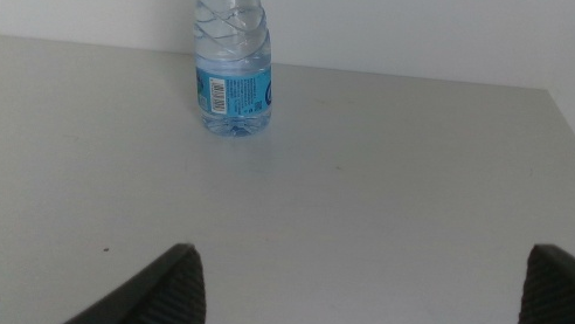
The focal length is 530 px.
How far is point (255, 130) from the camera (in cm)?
49.9
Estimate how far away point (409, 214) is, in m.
0.41
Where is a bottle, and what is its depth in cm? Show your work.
Pixel: (230, 32)
Opposite edges: (195, 38), (269, 35)
Apparent size = sqrt((269 - 195)**2 + (38 - 35)**2) = 74 px
True size ~ 6.5 cm
Distance from the camera = focal length * true size / apparent size = 530 * 6.5 / 74 = 46.6 cm
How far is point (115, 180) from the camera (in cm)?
41.8
